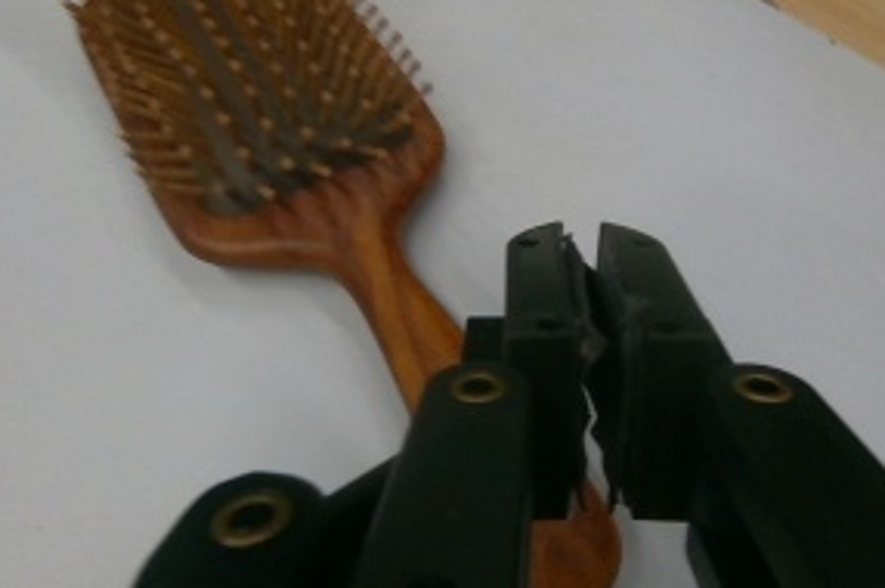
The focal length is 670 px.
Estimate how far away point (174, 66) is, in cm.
18.7
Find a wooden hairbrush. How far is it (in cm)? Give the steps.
Pixel: (255, 69)
Endpoints: (171, 225), (425, 89)
Apparent span = sqrt((425 - 171)^2 + (225 - 89)^2) = 288 px
Physical span: about 8.1 cm
Depth = focal length * physical span / apparent span = 670 * 8.1 / 288 = 18.8 cm
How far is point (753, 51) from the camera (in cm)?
26.0
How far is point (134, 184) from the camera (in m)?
0.196
